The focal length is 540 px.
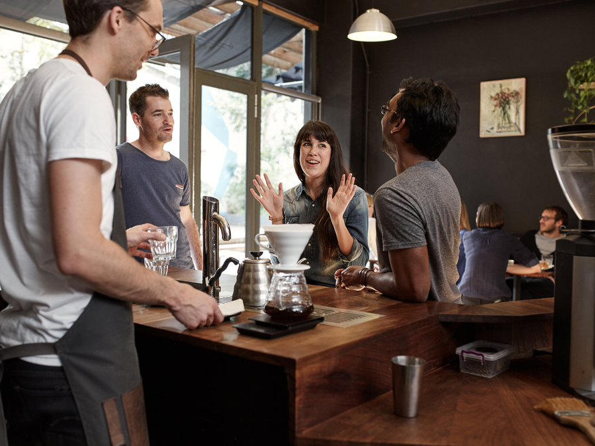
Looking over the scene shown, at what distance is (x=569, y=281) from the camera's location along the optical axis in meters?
1.36

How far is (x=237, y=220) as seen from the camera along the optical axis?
5.62 m

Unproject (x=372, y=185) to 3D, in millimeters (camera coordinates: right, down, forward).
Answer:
(922, -461, 6681)

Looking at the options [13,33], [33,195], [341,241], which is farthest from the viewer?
[13,33]

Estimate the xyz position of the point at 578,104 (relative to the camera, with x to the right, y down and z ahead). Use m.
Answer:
(2.56, -1.08, 4.98)

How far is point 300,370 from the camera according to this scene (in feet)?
3.55

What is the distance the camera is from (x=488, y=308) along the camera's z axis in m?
1.61

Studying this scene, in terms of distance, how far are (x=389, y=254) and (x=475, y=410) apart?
53 cm

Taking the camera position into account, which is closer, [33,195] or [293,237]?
[33,195]

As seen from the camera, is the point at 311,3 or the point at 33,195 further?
the point at 311,3

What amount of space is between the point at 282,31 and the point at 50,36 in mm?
2880

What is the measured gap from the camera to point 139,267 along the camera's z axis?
1077mm

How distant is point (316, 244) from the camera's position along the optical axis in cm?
254

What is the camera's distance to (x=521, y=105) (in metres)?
5.73

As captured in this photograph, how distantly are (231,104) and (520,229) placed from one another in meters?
3.28

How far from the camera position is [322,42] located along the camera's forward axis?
655 cm

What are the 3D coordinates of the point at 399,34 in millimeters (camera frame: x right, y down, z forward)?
(1208, -2244, 6461)

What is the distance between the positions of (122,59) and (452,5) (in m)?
5.39

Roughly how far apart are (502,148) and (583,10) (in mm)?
1513

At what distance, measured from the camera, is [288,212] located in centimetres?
272

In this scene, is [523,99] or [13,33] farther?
[523,99]

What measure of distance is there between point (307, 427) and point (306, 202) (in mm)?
1657

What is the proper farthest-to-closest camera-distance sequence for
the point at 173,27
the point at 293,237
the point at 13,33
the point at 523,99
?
the point at 523,99
the point at 173,27
the point at 13,33
the point at 293,237
